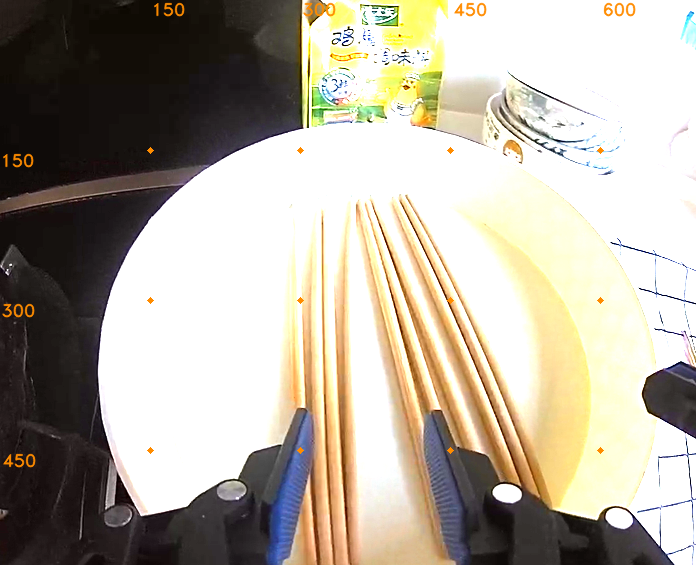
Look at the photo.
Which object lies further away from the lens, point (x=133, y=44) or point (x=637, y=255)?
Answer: point (x=637, y=255)
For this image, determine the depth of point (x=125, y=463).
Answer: 0.115 m
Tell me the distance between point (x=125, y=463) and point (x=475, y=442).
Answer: 0.166 m
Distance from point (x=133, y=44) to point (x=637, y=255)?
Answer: 0.470 m
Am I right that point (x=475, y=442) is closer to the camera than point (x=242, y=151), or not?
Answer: yes
